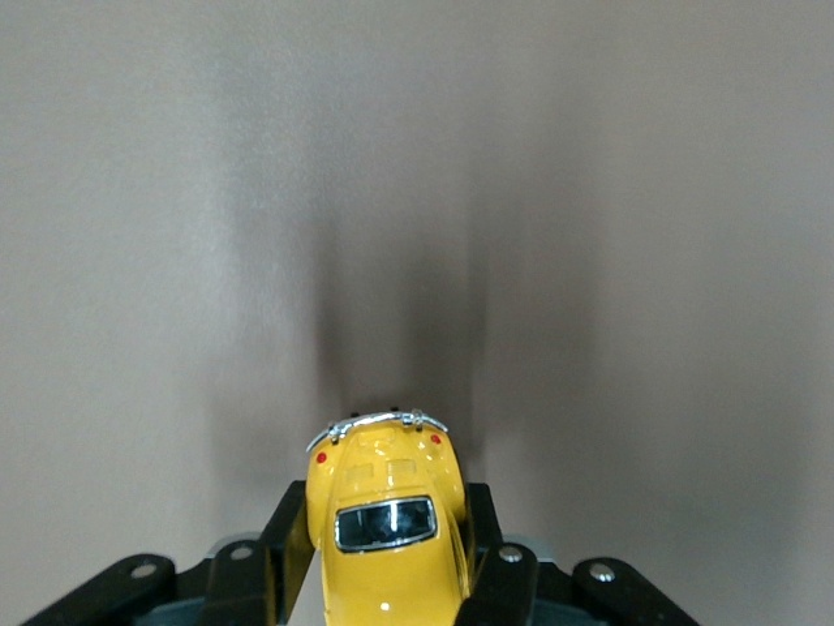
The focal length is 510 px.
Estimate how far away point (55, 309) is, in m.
0.162
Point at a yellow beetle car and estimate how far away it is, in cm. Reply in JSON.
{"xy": [386, 494], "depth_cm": 13.0}
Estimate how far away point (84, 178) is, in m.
0.157
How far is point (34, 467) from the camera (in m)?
0.169
